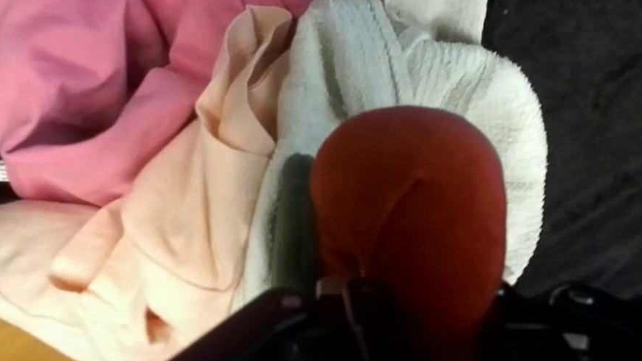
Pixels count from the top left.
<question>Which has more distance from the camera: the red radish at (409, 197) or the peach cloth at (185, 211)?</question>
<answer>the peach cloth</answer>
<question>The spot at (198, 125) — depth?</question>
<answer>239 millimeters</answer>
<question>Can you tell me whether the spot at (557, 195) or the spot at (463, 176) is closer to the camera?</question>
<answer>the spot at (463, 176)</answer>
<question>Which is at less depth: the spot at (629, 172) or the spot at (230, 3)?</question>
<answer>the spot at (230, 3)</answer>
